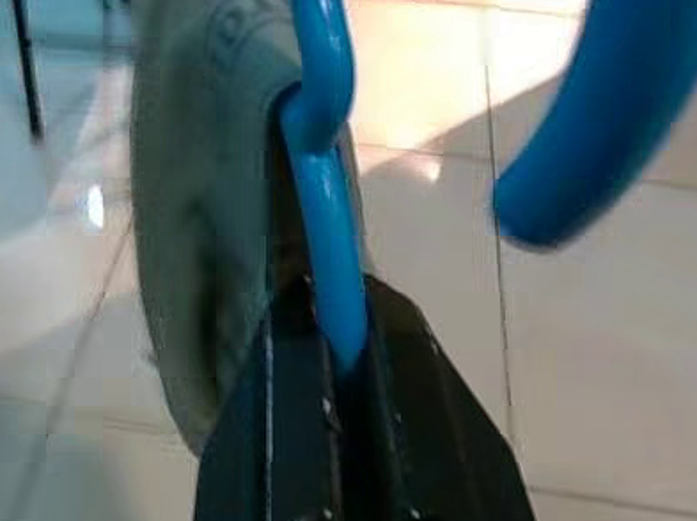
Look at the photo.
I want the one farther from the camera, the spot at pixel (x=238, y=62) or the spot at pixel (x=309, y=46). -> the spot at pixel (x=238, y=62)
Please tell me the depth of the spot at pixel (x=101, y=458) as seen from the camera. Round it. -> 33 inches
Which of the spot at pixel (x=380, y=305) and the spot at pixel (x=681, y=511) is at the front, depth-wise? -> the spot at pixel (x=380, y=305)
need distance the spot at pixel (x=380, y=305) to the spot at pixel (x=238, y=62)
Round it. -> 2 inches
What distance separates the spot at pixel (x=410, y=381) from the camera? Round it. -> 3 inches
